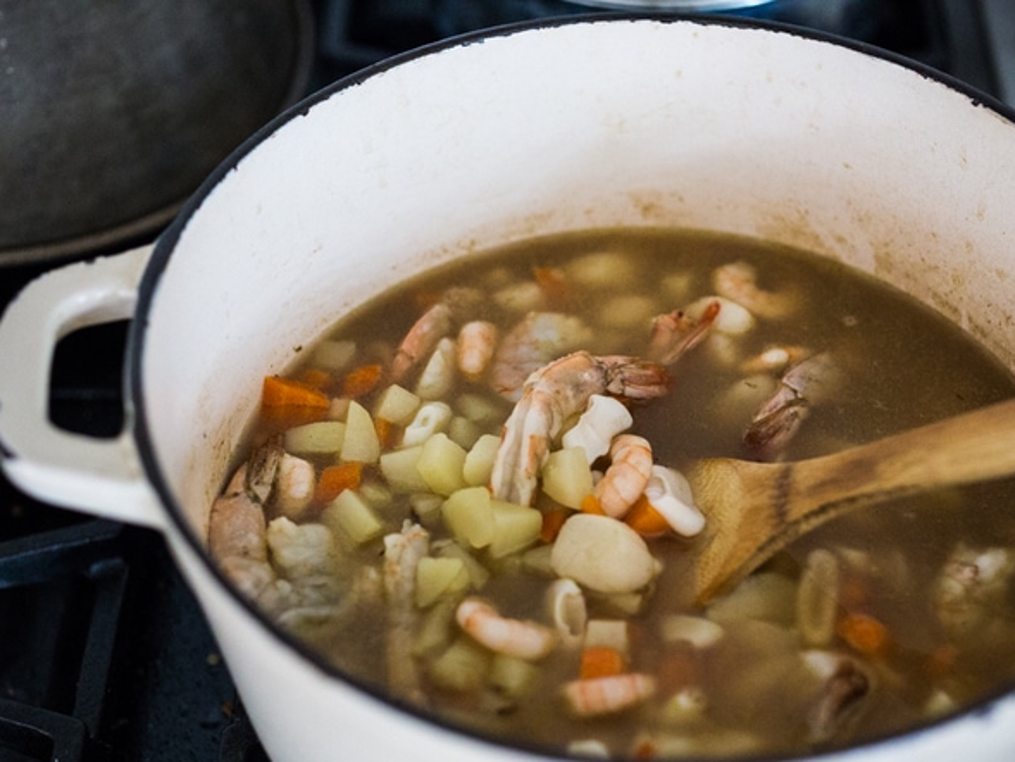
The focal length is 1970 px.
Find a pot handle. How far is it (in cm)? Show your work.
Position in the image: (30, 393)
Edge pixels: (57, 269), (71, 507)
Span in the image = √((71 − 57)² + (507 − 269)²) = 238 px
True span ≈ 5.7 cm
Distance = focal length × true span ÷ span in the image = 1970 × 5.7 ÷ 238 = 47.2 cm
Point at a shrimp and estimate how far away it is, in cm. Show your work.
Position in the image: (559, 407)
Edge pixels: (490, 476), (629, 356)
Span in the image = √((629 − 490)² + (476 − 356)²) = 184 px
True span ≈ 5.6 cm
Distance = focal length × true span ÷ span in the image = 1970 × 5.6 ÷ 184 = 60.0 cm
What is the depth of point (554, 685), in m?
0.532
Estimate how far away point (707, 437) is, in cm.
61.0
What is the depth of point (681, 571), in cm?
56.2
